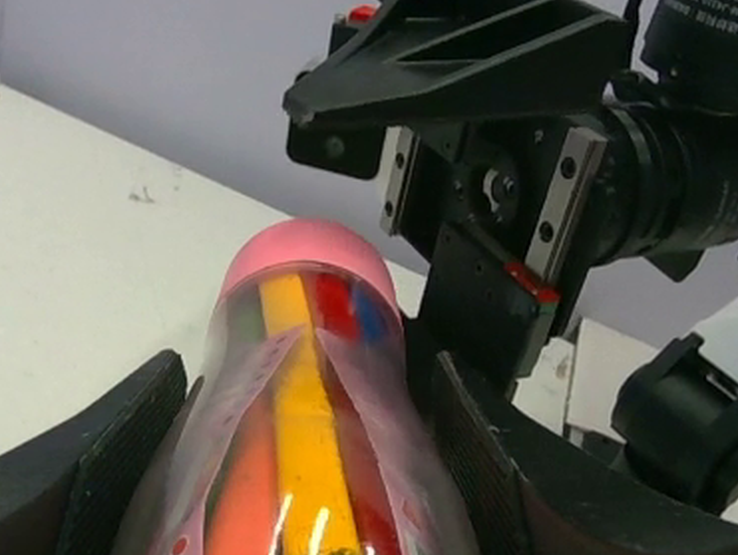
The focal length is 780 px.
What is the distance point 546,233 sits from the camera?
0.227 meters

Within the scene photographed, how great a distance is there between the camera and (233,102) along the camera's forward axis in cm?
83.4

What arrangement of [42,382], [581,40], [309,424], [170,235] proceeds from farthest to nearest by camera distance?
[170,235] → [42,382] → [581,40] → [309,424]

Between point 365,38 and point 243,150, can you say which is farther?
point 243,150

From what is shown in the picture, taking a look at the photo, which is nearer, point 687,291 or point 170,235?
point 170,235

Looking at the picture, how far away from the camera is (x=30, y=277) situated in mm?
589

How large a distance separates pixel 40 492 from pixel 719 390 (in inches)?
17.84

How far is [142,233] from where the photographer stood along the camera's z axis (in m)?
0.692

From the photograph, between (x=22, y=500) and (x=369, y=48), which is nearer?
(x=22, y=500)

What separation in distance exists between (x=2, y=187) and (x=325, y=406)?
67.0cm

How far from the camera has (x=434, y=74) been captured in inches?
6.56

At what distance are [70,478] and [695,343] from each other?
453mm

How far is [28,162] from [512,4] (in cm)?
64.4

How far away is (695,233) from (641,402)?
23.4cm

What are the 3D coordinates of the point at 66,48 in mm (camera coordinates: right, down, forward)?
(-345, -261, 873)

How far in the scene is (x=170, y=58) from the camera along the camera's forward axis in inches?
32.97

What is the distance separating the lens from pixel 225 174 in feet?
2.850

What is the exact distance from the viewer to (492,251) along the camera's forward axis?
0.240 m

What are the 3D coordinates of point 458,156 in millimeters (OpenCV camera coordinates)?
(28, -38, 242)

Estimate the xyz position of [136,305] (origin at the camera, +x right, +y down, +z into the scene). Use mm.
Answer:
(-182, 22, 603)

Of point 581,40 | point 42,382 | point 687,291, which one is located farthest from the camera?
point 687,291

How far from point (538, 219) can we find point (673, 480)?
0.305 metres

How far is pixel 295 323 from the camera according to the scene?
0.419 feet
